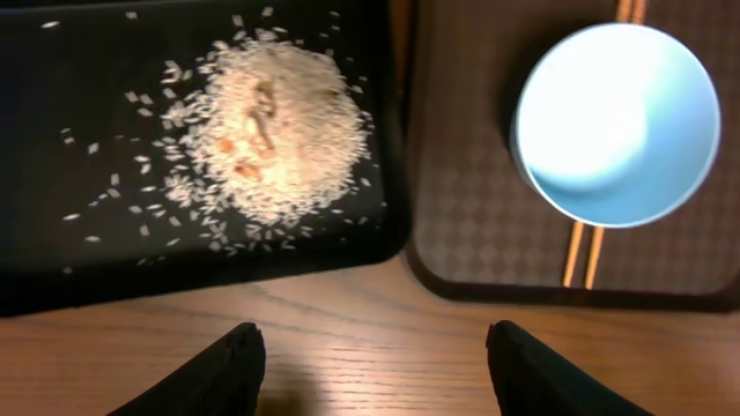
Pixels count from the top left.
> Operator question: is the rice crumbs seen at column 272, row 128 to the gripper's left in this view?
Yep.
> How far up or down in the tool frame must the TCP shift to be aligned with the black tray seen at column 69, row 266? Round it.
7 centimeters down.
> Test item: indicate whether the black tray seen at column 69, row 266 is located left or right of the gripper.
Left.
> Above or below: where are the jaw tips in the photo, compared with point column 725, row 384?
Above.
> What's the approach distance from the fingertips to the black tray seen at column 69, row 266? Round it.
13 centimeters.
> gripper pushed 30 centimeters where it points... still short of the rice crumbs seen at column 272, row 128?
Nope.
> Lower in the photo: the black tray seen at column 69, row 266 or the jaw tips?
The jaw tips.
